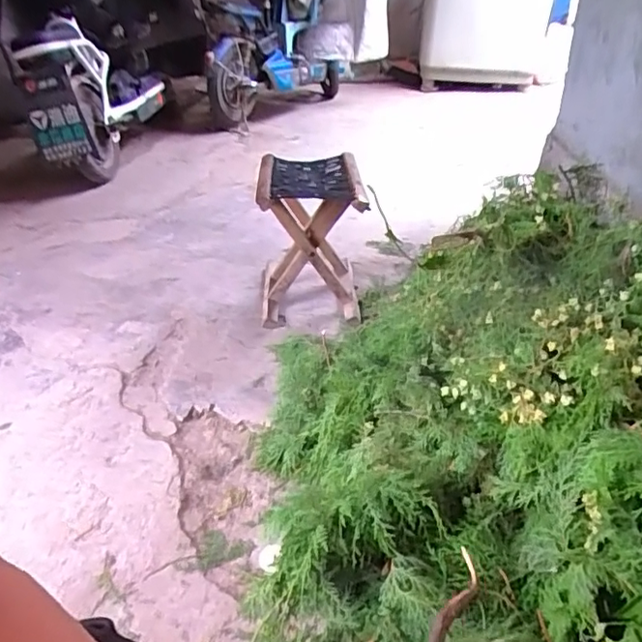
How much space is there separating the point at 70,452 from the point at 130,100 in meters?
1.594

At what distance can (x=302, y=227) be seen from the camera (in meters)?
1.326

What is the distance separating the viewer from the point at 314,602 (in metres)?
0.633

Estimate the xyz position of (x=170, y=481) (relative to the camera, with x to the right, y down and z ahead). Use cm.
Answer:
(-26.3, 28.2, 97.4)

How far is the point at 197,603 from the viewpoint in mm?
778

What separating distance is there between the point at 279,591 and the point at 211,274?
1.246 meters

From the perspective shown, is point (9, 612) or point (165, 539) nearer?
point (9, 612)

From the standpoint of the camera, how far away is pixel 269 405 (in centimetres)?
114.7

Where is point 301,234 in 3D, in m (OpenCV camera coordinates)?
(-0.047, -0.205, 1.320)

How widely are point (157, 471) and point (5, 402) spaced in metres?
0.386

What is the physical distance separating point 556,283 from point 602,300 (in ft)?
0.236

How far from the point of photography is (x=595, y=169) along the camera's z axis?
1.056 metres

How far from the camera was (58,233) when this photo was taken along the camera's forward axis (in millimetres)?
1782

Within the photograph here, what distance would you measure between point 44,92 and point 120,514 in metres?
1.427

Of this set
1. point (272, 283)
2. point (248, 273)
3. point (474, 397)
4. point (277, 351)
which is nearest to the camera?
point (474, 397)

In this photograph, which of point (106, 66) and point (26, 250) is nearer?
point (26, 250)

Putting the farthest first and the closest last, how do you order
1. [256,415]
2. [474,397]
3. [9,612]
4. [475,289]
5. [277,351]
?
[277,351], [256,415], [475,289], [474,397], [9,612]

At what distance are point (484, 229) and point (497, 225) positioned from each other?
2.1cm

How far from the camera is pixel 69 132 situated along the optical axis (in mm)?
1789

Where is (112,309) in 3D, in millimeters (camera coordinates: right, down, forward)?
(-586, -31, 1564)

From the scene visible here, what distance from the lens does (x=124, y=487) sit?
0.960 metres

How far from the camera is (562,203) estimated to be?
3.264 feet

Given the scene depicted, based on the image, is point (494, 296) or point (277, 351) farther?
point (277, 351)
